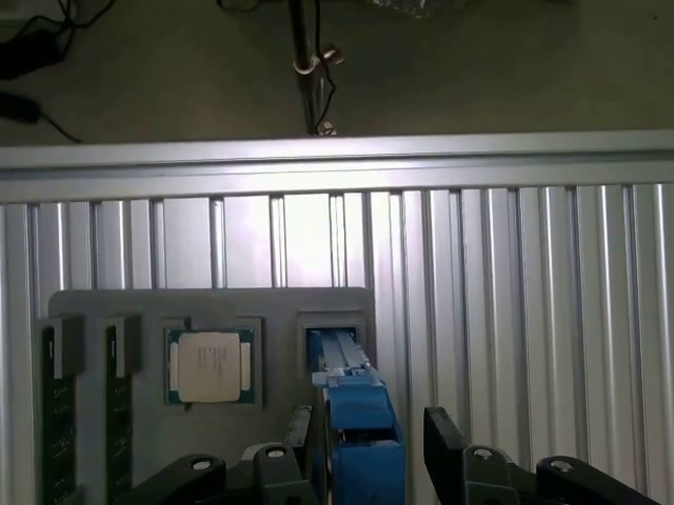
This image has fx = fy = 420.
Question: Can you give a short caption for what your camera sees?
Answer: Gripper over computer parts on a ribbed metal table

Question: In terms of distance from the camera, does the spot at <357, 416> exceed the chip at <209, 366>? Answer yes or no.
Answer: no

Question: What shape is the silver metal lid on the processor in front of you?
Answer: It is roughly square, with small tabs at its sides.

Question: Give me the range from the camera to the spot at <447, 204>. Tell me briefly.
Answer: Roughly 27.7 cm from the viewpoint.

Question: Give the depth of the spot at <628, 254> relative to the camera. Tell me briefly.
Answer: Roughly 28.1 cm from the viewpoint.

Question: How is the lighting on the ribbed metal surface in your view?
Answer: Uneven, with bright glare near the middle

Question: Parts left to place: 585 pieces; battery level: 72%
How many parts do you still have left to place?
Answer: I have 585 pieces left to place.

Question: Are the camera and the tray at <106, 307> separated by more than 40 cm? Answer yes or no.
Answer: no

